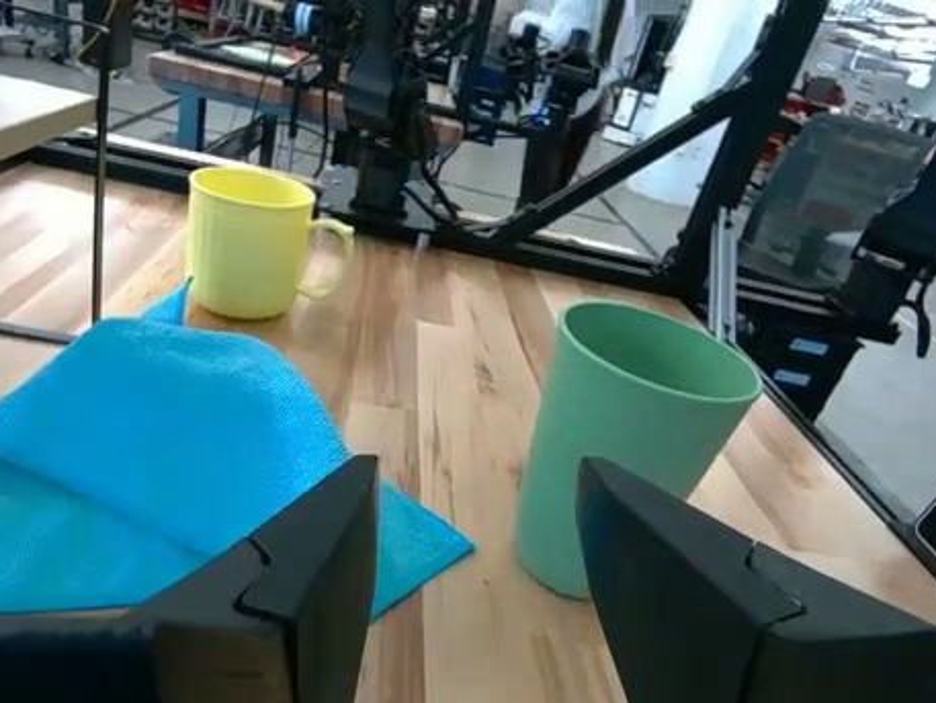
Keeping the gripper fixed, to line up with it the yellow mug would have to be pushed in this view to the right.
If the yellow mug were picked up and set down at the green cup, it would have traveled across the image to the right.
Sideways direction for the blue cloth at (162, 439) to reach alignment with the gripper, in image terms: right.
